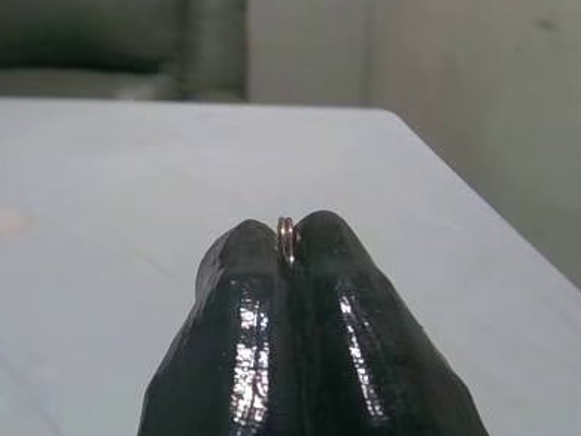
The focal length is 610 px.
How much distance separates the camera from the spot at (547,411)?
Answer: Its depth is about 28.6 cm.
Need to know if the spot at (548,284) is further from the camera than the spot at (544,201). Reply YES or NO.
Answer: NO.
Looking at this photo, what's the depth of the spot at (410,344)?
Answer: It's roughly 6.8 cm from the lens.
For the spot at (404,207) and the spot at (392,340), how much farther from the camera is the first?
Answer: My estimate is 44.3 cm.
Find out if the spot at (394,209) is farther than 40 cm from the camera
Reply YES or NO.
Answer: YES.
